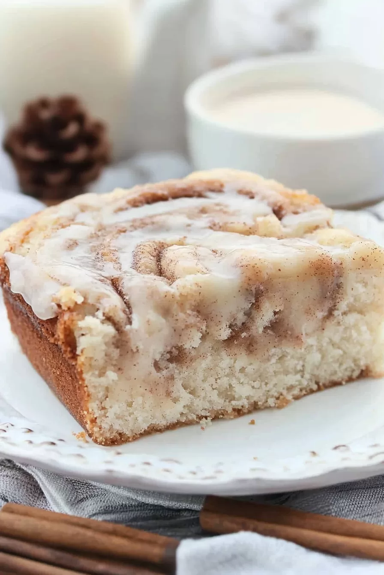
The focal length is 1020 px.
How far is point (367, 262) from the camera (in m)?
0.339
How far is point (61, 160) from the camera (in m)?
0.481
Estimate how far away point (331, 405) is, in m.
0.340
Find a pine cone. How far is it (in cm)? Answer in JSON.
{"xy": [56, 149], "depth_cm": 48.3}
